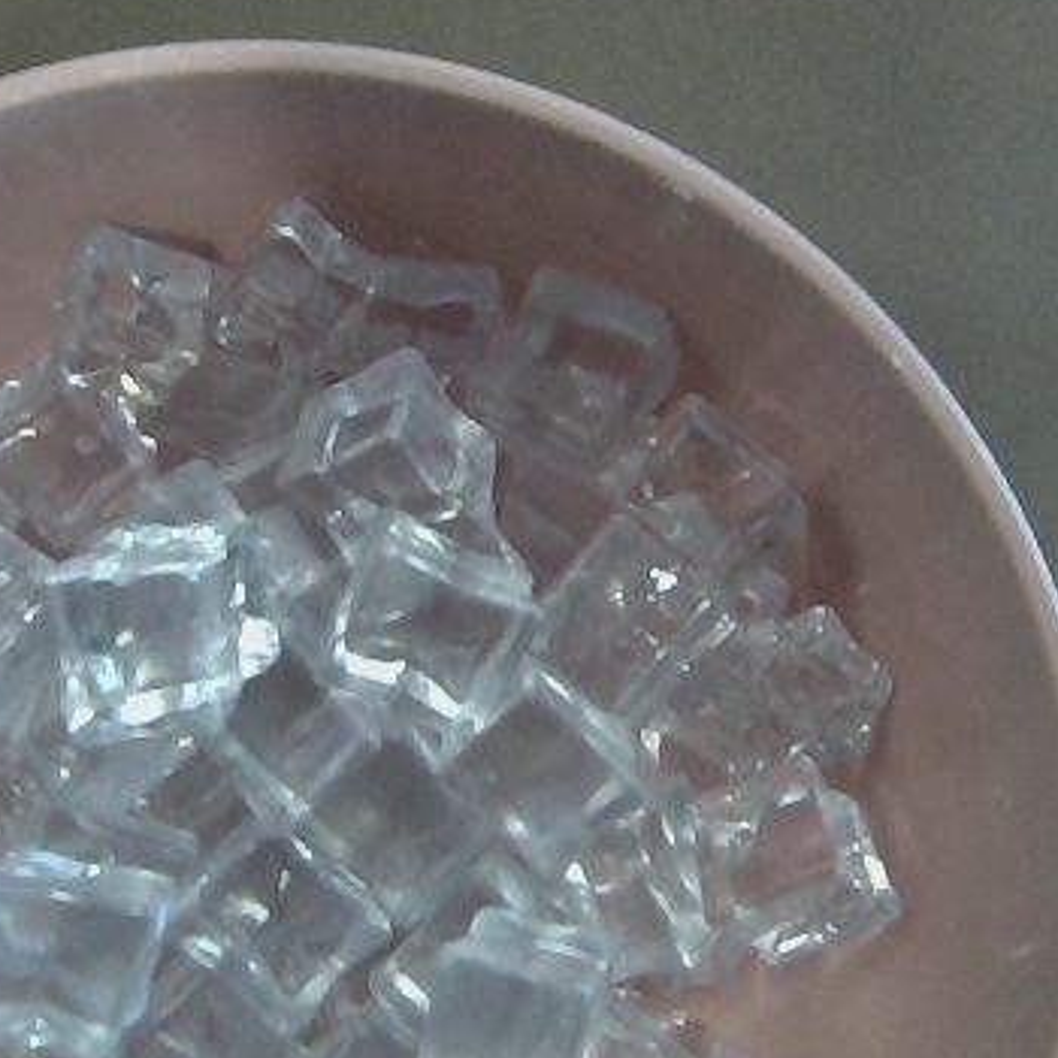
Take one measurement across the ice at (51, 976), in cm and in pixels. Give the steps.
Actual size ≈ 2.4 cm
Edges: (32, 1046), (83, 863)
Size in the image = sqrt((83 - 32)^2 + (1046 - 863)^2) = 190 px
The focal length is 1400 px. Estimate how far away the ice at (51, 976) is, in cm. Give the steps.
Depth = focal length * actual size / size in the image = 1400 * 2.4 / 190 = 17.7 cm
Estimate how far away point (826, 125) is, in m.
0.256
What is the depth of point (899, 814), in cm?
20.7
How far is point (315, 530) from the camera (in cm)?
20.2
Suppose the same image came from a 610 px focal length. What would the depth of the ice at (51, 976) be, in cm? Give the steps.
Depth = focal length * actual size / size in the image = 610 * 2.4 / 190 = 7.7 cm
